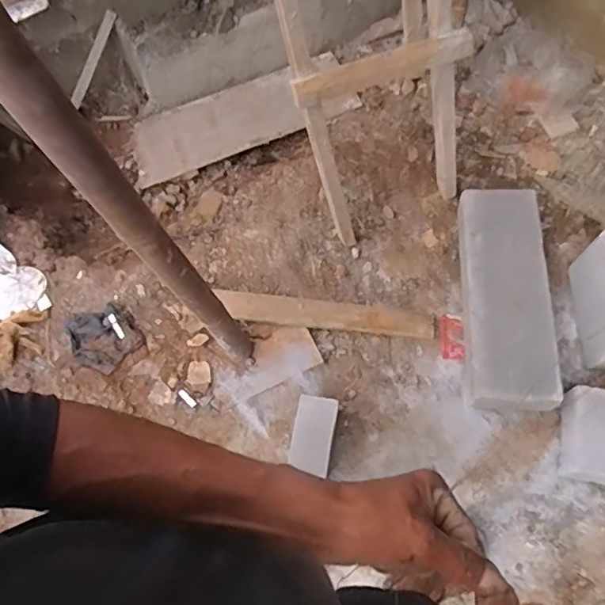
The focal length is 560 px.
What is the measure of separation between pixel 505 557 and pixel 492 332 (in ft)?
1.735

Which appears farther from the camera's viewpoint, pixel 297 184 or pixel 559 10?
pixel 559 10

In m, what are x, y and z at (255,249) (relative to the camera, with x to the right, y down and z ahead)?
(-0.137, -0.156, 1.634)

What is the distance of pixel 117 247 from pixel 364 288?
783mm

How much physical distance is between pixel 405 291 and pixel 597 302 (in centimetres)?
49.1

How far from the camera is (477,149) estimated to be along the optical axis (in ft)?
6.152

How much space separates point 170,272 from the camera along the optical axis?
99.3 cm

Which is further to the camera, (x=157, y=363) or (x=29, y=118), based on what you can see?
(x=157, y=363)

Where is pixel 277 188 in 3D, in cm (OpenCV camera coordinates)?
(-7.8, -35.7, 175.0)

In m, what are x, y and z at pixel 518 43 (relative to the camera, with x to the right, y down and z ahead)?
(0.805, -0.965, 2.095)

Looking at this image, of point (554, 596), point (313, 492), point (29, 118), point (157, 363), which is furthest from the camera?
point (157, 363)

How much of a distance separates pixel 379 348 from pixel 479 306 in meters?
0.278

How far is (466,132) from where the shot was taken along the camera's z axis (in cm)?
193.5

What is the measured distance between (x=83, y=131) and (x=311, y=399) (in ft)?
2.766

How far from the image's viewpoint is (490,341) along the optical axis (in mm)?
1408

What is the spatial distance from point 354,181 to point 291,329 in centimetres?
57.8

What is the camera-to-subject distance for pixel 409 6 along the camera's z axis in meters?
1.949

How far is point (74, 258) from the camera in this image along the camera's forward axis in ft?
5.642

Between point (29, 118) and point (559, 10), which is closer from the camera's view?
point (29, 118)

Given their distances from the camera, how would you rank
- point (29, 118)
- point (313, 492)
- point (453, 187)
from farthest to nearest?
point (453, 187) > point (29, 118) > point (313, 492)

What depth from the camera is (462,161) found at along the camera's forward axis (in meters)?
1.844

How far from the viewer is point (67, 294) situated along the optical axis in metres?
1.643

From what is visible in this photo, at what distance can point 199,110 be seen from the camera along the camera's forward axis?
6.801 feet
